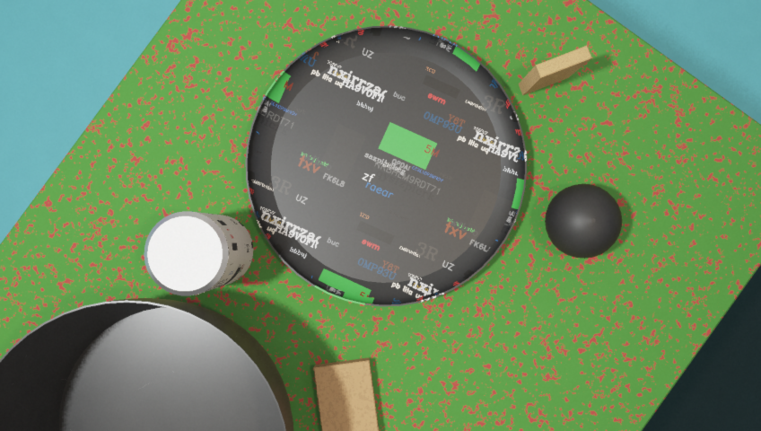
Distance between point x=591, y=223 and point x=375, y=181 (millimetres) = 198
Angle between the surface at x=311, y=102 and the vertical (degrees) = 90
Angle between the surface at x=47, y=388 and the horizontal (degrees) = 79
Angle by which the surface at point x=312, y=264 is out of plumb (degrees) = 63
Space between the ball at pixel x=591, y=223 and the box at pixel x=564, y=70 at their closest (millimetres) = 95
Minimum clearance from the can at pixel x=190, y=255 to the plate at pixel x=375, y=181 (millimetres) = 14
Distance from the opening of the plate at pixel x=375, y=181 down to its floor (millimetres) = 19
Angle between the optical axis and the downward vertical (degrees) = 1
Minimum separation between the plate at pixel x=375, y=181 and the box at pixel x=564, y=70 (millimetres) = 18
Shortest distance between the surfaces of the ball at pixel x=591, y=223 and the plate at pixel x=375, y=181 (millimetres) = 23
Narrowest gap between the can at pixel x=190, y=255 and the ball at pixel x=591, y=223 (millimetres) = 268
